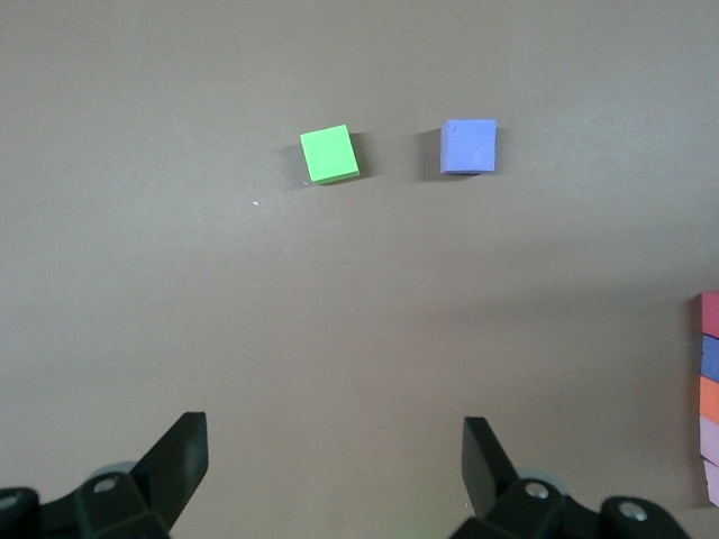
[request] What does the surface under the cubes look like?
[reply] It is a plain, smooth surface with a slight sheen and a few tiny specks.
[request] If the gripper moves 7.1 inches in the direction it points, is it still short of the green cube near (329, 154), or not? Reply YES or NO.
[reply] YES
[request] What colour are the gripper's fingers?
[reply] The gripper's fingers are black.
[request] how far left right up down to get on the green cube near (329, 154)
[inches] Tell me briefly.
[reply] Move 1.3 inches left and 7.0 inches up to align with the green cube near (329, 154).
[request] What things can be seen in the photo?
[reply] There is a green cube, a blue cube, a row of coloured blocks at the right edge, and two black gripper fingers over a grey surface.
